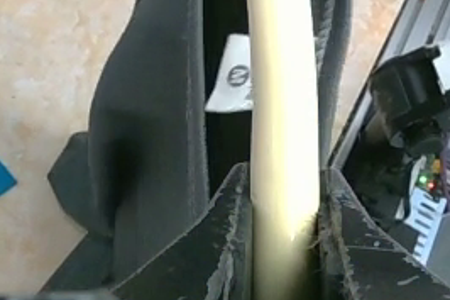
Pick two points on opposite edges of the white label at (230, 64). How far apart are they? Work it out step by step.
True span ≈ 2.1 cm
Endpoints: (230, 36), (230, 112)
Span in pixels = 112 − 36 = 76 px
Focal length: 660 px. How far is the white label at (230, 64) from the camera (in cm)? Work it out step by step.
Depth = focal length × true span ÷ span in pixels = 660 × 2.1 ÷ 76 = 18.2 cm
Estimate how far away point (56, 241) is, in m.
0.595
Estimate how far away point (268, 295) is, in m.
0.110
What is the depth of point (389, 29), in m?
0.812
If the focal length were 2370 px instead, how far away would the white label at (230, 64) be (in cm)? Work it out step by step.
Depth = focal length × true span ÷ span in pixels = 2370 × 2.1 ÷ 76 = 65.5 cm
